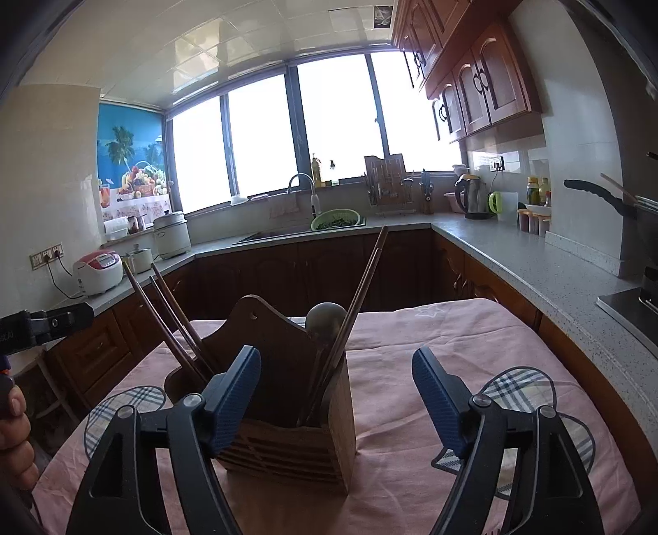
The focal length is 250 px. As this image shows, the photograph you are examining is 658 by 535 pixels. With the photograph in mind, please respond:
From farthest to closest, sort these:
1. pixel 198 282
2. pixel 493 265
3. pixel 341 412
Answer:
pixel 198 282 > pixel 493 265 > pixel 341 412

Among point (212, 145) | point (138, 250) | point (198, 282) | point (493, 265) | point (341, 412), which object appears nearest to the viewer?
point (341, 412)

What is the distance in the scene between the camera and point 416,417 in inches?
9.48

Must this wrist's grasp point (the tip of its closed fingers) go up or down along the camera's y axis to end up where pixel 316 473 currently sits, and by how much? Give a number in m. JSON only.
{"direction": "down", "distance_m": 0.115}

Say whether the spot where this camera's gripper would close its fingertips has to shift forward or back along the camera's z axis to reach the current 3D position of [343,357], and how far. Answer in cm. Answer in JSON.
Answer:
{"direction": "forward", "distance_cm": 4.9}

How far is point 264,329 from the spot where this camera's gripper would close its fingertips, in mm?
79

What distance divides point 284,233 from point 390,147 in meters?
0.979

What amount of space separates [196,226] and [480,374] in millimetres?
2189

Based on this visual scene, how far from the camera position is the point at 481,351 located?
0.314 meters

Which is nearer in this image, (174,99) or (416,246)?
(416,246)

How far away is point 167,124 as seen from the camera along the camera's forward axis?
162.4 centimetres

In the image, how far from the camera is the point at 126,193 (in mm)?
1325

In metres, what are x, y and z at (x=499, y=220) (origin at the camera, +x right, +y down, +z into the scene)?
(0.744, -0.276, 0.938)

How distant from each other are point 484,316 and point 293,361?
0.369m

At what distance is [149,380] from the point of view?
34.0 centimetres

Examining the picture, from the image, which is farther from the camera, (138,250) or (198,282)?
(198,282)

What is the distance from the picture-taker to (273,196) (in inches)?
67.74

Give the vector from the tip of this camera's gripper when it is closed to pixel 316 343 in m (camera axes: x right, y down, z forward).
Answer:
(-0.014, 0.009, 0.051)

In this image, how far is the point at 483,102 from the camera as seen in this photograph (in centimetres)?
70.6

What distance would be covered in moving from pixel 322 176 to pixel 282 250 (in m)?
0.694

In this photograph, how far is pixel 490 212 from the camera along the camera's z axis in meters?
1.091

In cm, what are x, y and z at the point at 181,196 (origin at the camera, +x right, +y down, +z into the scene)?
(-139.2, -77.7, 190.9)

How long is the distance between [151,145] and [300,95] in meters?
1.337

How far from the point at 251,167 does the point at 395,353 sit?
1.892 m

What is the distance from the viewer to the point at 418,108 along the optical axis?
58.17 inches

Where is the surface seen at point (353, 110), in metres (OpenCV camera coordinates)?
(0.143, -1.252, 1.541)

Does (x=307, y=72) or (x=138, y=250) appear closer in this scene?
(x=138, y=250)
